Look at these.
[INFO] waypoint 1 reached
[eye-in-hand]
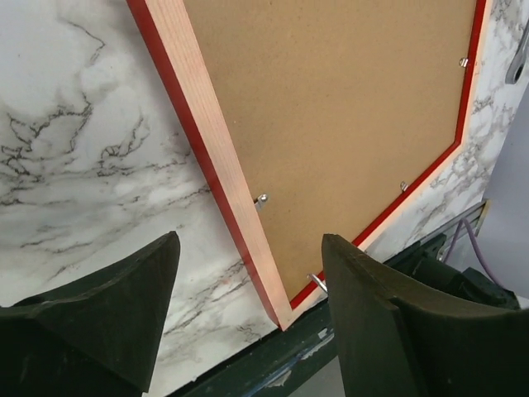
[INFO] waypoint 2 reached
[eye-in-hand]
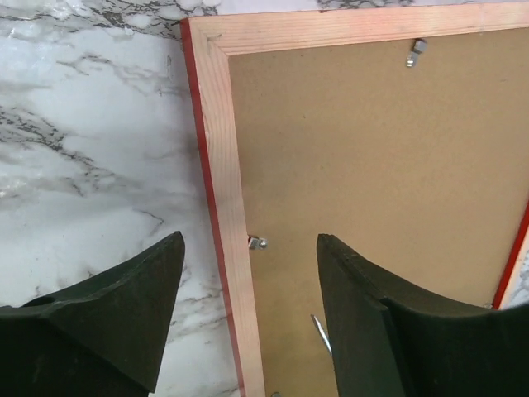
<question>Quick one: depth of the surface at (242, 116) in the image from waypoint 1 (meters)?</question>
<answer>0.186 m</answer>
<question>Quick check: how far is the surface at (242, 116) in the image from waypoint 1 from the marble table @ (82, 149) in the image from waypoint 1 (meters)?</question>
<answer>0.084 m</answer>
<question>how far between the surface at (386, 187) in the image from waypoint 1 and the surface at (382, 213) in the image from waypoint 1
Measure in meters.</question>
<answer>0.032 m</answer>
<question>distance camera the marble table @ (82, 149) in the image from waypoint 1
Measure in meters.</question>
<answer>0.147 m</answer>
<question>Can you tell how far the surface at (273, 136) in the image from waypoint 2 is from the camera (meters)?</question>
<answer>0.177 m</answer>
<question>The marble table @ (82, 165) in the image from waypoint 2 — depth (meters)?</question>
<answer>0.151 m</answer>
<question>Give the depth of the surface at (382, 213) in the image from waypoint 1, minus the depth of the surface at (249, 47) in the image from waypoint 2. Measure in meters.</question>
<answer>0.203 m</answer>
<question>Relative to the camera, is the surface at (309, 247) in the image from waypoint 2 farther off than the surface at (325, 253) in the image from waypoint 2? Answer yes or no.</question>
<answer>Yes</answer>
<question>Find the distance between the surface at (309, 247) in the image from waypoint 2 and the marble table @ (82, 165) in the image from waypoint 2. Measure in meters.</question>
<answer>0.145 m</answer>
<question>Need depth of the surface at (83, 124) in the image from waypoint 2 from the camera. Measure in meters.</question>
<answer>0.144 m</answer>
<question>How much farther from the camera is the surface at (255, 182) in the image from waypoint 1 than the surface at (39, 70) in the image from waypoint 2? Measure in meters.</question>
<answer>0.083 m</answer>
